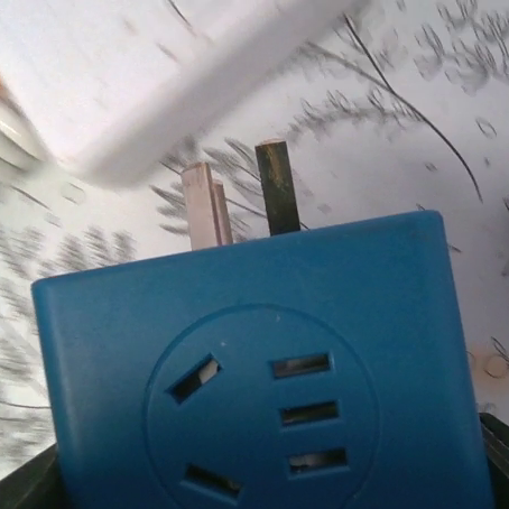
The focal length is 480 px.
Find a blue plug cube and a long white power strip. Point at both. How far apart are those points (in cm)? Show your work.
Blue plug cube: pixel (262, 403), depth ≈ 6.7 cm
Long white power strip: pixel (125, 72), depth ≈ 13.2 cm
Offset across the image ≈ 8.4 cm
Depth offset = 13.2 - 6.7 = 6.5 cm
Straight-line distance = √(offset across the image² + depth offset²) = √(8.4² + 6.5²) = 10.6 cm
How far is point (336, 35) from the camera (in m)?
0.152
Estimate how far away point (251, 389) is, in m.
0.067
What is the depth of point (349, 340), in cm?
6.7
